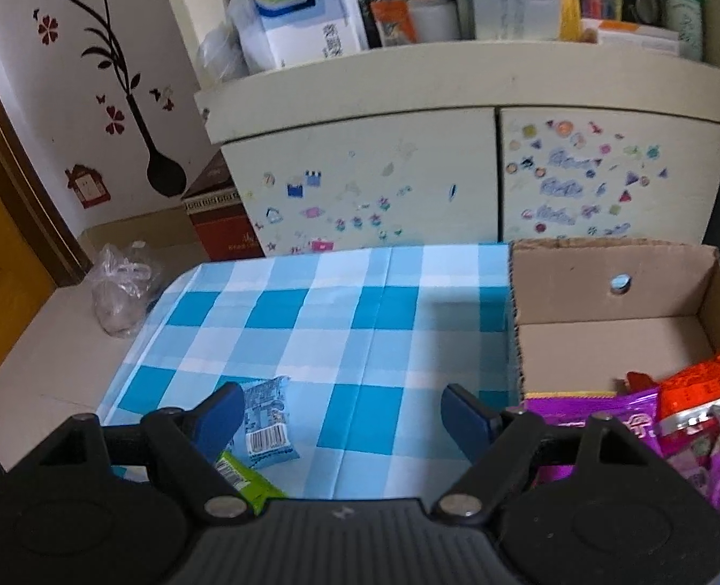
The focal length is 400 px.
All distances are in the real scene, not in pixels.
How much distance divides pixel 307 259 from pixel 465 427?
340mm

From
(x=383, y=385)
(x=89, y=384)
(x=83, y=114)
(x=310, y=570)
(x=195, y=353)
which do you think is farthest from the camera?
(x=83, y=114)

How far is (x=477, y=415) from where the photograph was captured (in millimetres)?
103

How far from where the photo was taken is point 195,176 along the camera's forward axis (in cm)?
94.5

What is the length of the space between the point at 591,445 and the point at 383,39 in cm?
34.0

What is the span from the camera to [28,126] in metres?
0.831

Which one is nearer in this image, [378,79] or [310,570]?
[310,570]

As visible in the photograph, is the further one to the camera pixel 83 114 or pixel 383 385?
pixel 83 114

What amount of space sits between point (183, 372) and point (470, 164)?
32.9 centimetres

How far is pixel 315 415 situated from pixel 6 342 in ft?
4.129

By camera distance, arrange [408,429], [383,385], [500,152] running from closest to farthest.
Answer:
[408,429] < [383,385] < [500,152]

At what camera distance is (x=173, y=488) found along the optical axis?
0.203ft

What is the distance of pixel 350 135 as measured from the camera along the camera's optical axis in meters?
0.336

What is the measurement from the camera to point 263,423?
0.270 metres

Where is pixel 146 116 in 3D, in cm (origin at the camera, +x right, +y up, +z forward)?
(-53.2, 44.5, 82.9)

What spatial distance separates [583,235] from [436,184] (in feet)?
0.541

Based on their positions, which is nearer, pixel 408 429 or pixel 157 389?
pixel 408 429

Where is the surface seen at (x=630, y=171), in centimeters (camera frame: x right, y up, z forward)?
(25.8, 11.5, 30.3)

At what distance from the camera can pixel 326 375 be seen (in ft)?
1.023

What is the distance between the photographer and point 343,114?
32.3cm

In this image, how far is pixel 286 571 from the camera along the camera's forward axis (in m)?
0.042

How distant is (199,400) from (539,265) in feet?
0.965

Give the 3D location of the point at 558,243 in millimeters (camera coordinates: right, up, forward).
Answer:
(139, 34, 252)
